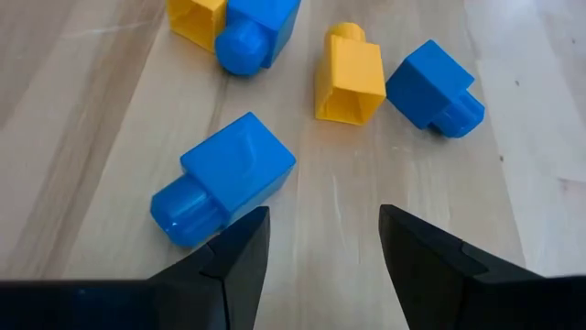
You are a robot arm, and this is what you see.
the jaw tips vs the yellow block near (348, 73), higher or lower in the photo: lower
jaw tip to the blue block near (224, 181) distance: 4 cm
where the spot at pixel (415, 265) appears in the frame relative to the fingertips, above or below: below
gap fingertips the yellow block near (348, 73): 9 cm
